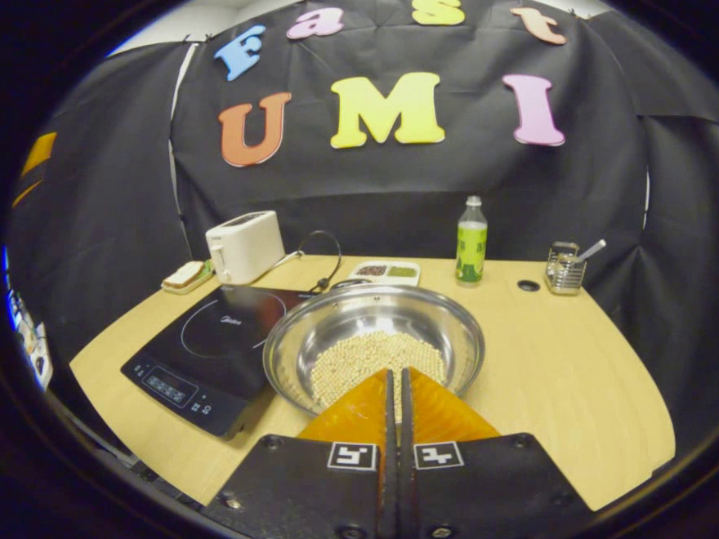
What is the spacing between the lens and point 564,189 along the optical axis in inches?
23.85

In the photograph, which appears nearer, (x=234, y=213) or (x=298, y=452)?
(x=298, y=452)

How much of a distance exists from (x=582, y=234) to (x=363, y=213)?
75.3 cm

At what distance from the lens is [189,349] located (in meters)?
0.338

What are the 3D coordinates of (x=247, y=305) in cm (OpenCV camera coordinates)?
(-21.4, 7.7, 46.4)

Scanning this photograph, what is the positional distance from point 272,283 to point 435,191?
561mm

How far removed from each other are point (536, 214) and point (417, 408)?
826 mm

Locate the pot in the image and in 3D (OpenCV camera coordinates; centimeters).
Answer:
(376, 347), at (2.4, 13.9, 39.8)

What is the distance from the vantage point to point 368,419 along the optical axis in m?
0.093

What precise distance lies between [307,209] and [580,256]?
83.2cm

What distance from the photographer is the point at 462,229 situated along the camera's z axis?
1.655 ft

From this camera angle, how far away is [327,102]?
0.719m

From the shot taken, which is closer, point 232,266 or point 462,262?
point 462,262

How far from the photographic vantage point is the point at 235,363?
0.315m

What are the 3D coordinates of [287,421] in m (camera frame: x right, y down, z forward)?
(-0.098, 0.214, 0.270)

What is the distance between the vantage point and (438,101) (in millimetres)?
630

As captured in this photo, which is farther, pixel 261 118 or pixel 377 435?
pixel 261 118

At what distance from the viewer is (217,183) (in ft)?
2.914
